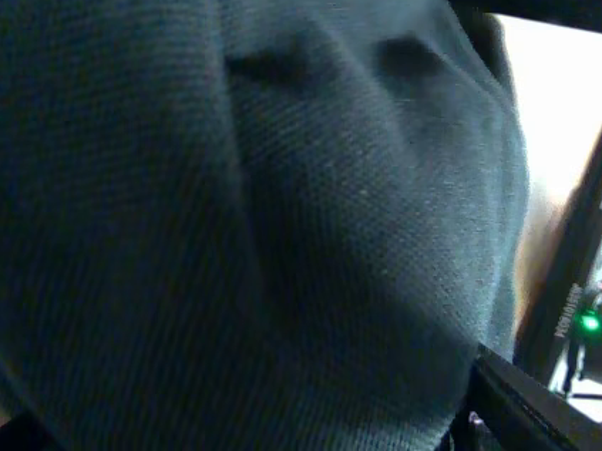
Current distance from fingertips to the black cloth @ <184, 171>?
48 mm
